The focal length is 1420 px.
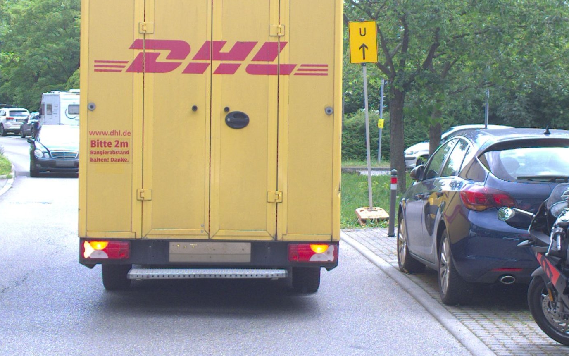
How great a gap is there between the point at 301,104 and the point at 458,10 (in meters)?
12.5

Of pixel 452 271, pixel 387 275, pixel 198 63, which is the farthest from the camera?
pixel 387 275

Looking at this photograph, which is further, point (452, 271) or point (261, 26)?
point (452, 271)

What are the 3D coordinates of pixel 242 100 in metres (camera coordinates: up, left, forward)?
(0.60, 0.32, 10.92)

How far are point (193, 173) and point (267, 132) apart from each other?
2.14 feet

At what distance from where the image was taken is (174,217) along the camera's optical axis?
11.0 meters

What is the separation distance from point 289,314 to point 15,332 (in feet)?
7.53

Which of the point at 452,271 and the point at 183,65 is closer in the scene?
the point at 183,65

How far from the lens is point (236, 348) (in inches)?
383

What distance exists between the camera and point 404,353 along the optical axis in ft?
31.6

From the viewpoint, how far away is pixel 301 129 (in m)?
10.9

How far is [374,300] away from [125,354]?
141 inches

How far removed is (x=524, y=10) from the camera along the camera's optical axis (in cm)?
2370

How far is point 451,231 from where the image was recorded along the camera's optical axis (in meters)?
12.0

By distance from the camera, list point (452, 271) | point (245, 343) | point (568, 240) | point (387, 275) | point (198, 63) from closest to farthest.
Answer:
1. point (568, 240)
2. point (245, 343)
3. point (198, 63)
4. point (452, 271)
5. point (387, 275)

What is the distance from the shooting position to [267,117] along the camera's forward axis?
1092 cm

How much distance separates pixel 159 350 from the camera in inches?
379

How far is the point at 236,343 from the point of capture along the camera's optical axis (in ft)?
32.7

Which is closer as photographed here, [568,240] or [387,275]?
[568,240]

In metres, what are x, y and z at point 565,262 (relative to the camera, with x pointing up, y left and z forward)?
(-0.54, -1.81, 9.13)

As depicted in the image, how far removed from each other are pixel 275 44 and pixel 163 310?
2368 millimetres

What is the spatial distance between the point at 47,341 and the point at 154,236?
1364 mm

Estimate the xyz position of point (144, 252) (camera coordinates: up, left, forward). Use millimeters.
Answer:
(-570, 1088, 10992)
